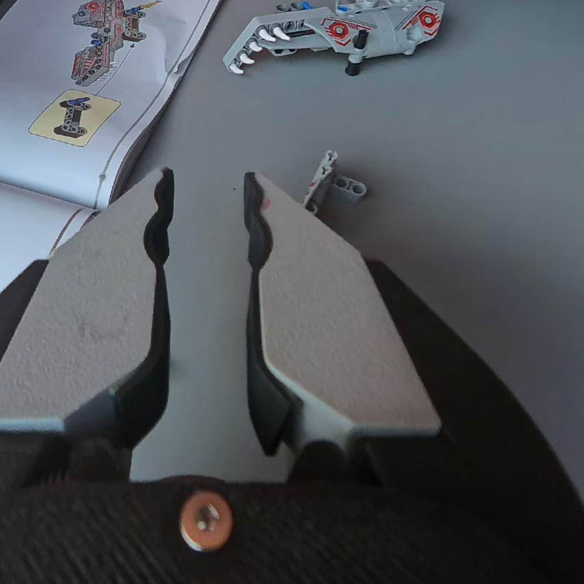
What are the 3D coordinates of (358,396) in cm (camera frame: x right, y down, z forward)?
(0.9, 1.5, 7.4)

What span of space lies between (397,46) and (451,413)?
218mm

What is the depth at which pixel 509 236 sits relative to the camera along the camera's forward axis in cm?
21.3

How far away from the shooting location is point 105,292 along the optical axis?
8.2 cm

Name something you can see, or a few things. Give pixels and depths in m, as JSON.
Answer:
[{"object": "open instruction booklet", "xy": [51, 78], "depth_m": 0.202}]

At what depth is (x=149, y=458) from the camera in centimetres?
16.2

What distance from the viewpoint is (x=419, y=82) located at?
0.239m

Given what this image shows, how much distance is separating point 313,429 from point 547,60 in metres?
0.273

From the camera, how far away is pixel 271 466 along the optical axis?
16.8 cm

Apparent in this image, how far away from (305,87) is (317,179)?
7.6 cm

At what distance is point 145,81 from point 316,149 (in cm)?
10.0

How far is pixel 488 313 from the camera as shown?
0.199m

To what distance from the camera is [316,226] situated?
107 millimetres

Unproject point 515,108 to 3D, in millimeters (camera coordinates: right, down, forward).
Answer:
(113, -98, 239)

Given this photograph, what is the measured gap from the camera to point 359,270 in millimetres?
97
